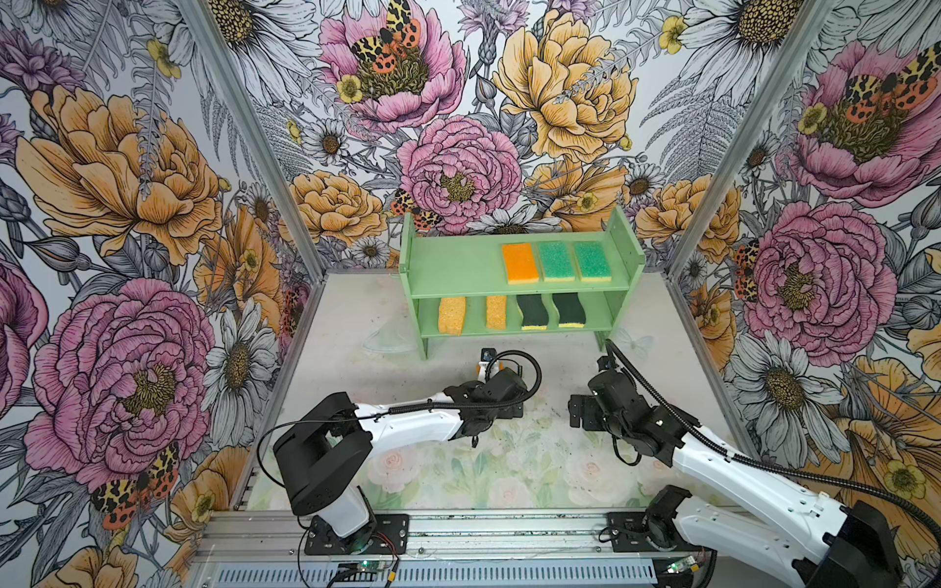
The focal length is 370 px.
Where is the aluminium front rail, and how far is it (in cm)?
(458, 533), 76.5 cm
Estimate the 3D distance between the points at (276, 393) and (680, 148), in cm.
126.2
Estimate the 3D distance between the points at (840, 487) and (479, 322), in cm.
68.2
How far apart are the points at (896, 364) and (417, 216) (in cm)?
108.0
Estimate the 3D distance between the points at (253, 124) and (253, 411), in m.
0.697
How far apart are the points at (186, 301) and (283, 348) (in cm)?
37.9
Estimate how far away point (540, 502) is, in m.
0.796
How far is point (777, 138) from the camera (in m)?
0.856
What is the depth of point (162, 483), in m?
0.661
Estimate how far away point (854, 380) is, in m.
0.676
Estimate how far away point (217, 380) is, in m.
0.804
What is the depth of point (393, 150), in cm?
97.7
